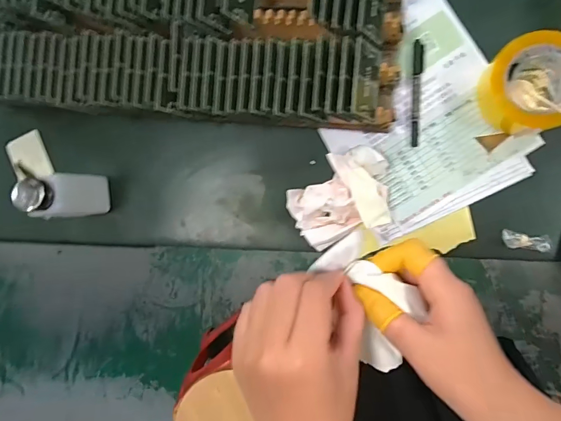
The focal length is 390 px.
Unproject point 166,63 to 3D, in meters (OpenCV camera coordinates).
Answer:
(-0.130, -0.170, 0.450)

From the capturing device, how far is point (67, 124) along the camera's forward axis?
582 millimetres

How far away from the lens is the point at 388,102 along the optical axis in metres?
0.50

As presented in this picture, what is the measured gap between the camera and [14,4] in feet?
1.58

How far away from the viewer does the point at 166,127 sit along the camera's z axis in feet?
1.92

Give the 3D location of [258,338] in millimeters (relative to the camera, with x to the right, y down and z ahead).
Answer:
(-13, 79, 245)

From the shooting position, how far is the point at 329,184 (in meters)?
0.51

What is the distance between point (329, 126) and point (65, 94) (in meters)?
0.33

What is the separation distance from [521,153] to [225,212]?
1.306ft

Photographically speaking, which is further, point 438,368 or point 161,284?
point 161,284

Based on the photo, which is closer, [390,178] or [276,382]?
[276,382]

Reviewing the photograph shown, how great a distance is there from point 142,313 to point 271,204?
1045 mm

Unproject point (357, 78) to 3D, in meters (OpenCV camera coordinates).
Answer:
(0.084, -0.144, 0.420)

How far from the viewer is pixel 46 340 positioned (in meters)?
1.47

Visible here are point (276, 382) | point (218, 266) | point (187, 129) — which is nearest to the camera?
point (276, 382)

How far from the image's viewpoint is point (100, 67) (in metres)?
0.46

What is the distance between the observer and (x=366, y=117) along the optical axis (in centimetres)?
44.0

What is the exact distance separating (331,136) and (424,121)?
12.3 centimetres

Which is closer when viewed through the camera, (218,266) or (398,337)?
(398,337)

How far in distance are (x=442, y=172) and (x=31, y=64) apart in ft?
1.75

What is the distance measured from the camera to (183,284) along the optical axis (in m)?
1.36

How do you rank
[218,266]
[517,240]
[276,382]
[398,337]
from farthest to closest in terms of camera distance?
[218,266]
[517,240]
[398,337]
[276,382]

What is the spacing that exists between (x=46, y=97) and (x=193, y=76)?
0.18m
